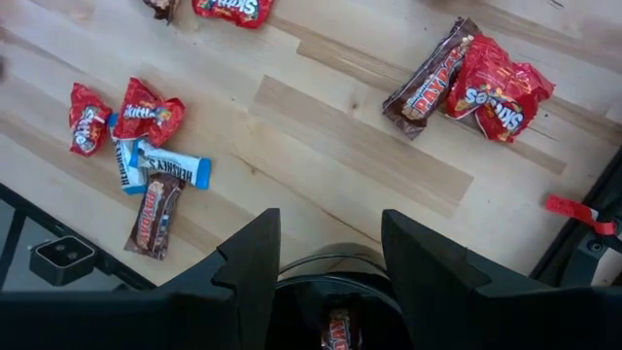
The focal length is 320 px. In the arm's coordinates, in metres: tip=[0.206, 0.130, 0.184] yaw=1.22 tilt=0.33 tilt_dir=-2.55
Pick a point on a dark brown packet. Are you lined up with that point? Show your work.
Dark brown packet: pixel (400, 111)
Where the gripper would land: (376, 158)
Error right in the picture ≈ 0.021 m
Error up in the picture ≈ 0.043 m
Picture right, in the arm's axes = (cos(yaw), sin(yaw)) = (cos(1.22), sin(1.22)) = (0.344, 0.939)
Picture up, in the arm's axes = (-sin(yaw), cos(yaw)) = (-0.939, 0.344)
Move = error right × picture right + error up × picture up = 0.021 × (0.344, 0.939) + 0.043 × (-0.939, 0.344) = (-0.033, 0.035) m
Target = tip + move = (0.206, 0.130) + (-0.033, 0.035) = (0.173, 0.165) m
Length of the move = √((-0.033)² + 0.035²) = 0.048 m
Lined up (within 0.02 m)? 0.048 ≥ 0.02, so no
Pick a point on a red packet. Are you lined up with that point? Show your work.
Red packet: pixel (89, 112)
Where the gripper would land: (376, 158)
Error right in the picture ≈ -0.311 m
Error up in the picture ≈ 0.043 m
Picture right, in the arm's axes = (cos(yaw), sin(yaw)) = (cos(1.22), sin(1.22)) = (0.344, 0.939)
Picture up, in the arm's axes = (-sin(yaw), cos(yaw)) = (-0.939, 0.344)
Move = error right × picture right + error up × picture up = -0.311 × (0.344, 0.939) + 0.043 × (-0.939, 0.344) = (-0.147, -0.277) m
Target = tip + move = (0.206, 0.130) + (-0.147, -0.277) = (0.059, -0.147) m
Length of the move = √((-0.147)² + (-0.277)²) = 0.314 m
Lined up (within 0.02 m)? 0.314 ≥ 0.02, so no
